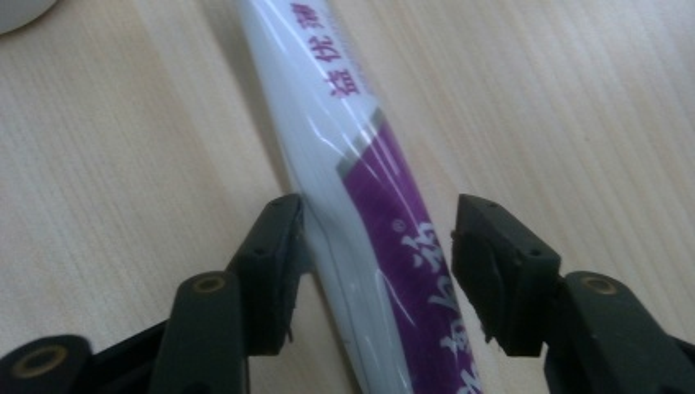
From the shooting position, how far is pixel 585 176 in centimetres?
14.6

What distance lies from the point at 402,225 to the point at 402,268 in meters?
0.012

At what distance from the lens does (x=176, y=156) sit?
116 mm

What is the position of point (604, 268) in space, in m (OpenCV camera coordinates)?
(0.104, 0.029, 0.144)

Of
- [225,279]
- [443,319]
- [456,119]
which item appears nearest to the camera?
[225,279]

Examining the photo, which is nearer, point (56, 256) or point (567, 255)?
point (56, 256)

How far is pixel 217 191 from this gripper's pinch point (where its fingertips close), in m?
0.053

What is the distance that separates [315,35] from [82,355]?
3.70 inches

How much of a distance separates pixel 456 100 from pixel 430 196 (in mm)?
39

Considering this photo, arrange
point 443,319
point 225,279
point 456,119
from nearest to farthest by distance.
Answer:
1. point 225,279
2. point 443,319
3. point 456,119

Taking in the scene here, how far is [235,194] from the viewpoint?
0.119m

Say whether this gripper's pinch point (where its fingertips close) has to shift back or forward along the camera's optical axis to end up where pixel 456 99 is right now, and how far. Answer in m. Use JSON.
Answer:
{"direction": "forward", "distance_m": 0.025}

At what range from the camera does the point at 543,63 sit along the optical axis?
14.7cm

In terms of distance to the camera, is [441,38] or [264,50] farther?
[441,38]

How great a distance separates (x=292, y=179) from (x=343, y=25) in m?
0.069

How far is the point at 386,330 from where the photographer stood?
100mm

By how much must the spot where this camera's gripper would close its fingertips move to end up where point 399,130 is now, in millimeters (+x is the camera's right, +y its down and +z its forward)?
(10, -31, 20)

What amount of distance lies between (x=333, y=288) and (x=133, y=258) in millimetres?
64

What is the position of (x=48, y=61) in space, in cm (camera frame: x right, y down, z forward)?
(-9.4, -4.3, 11.1)

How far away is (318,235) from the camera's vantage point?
99 millimetres

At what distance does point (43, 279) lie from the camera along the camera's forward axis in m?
0.107

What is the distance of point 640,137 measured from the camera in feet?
0.501

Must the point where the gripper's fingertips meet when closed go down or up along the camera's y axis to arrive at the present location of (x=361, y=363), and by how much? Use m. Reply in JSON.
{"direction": "down", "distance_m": 0.043}

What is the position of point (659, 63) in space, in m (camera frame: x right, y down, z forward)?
(0.140, -0.060, 0.158)

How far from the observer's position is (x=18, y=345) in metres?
0.104

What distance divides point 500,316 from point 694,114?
16.1 cm

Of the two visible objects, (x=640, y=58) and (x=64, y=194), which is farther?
(x=640, y=58)
